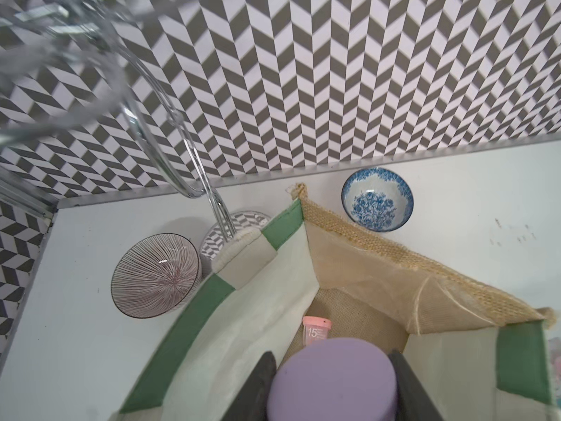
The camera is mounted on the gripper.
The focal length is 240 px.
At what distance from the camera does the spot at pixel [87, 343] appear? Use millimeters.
382 millimeters
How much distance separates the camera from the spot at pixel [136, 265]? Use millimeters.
388 millimeters
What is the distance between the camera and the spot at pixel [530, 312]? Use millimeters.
120 millimeters
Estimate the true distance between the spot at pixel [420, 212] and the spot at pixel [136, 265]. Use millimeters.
490 millimeters
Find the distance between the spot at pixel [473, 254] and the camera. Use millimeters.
367 millimeters
